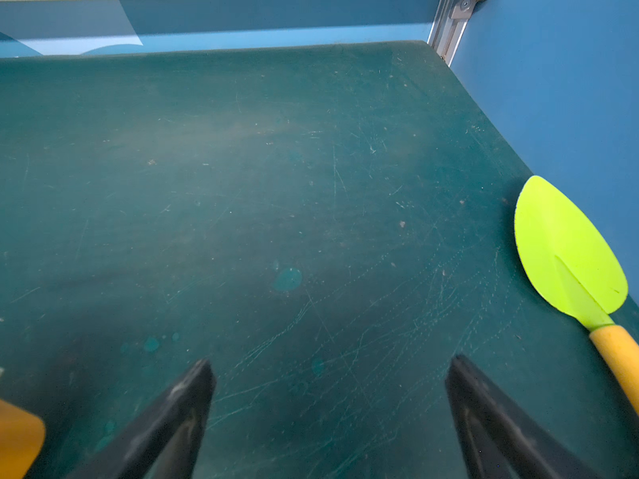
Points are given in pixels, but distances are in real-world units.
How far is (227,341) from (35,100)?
33.2 centimetres

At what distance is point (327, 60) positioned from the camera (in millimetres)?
351

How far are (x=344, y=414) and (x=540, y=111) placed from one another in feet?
1.133

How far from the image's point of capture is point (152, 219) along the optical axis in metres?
0.211

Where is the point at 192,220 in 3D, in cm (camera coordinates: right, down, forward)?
(-9.9, -1.5, 21.2)

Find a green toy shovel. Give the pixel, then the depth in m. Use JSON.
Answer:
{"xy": [563, 248], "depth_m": 0.206}

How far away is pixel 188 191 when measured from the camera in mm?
227

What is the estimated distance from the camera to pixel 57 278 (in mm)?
184

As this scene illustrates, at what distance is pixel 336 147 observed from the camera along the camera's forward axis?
262 millimetres

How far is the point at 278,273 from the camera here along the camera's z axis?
192 millimetres

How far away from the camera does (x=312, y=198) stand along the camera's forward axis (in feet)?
0.746

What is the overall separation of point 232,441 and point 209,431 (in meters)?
0.013

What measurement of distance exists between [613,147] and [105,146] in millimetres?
457

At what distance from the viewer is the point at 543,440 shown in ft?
0.213

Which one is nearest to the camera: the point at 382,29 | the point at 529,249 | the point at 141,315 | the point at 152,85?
the point at 141,315

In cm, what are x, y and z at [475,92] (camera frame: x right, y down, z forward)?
(22.5, -19.8, 37.4)

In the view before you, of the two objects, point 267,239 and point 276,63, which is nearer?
point 267,239

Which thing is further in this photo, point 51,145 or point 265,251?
point 51,145
